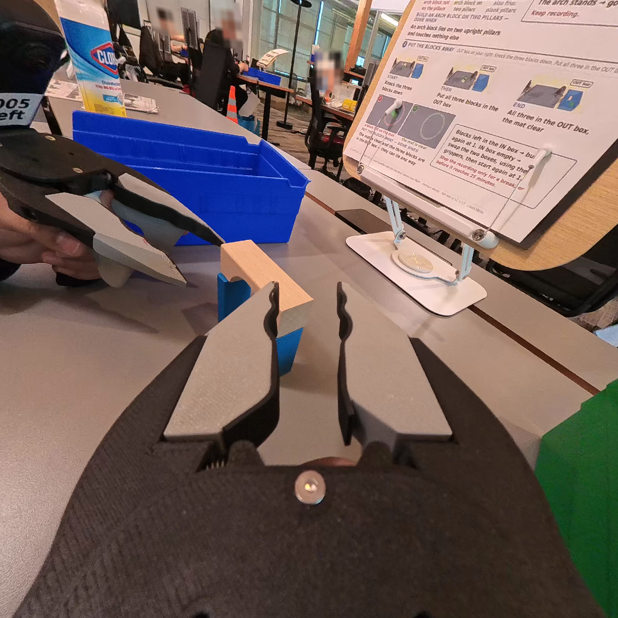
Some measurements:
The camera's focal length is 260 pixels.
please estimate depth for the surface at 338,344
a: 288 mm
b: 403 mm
a
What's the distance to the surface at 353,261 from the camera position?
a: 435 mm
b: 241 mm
a
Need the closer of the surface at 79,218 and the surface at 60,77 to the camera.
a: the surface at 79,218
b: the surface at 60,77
a
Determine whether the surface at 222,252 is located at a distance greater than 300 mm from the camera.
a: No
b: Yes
a
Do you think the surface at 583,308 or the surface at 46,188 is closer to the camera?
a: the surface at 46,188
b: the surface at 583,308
a
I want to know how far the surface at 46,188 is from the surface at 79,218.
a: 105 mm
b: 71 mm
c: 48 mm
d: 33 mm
d
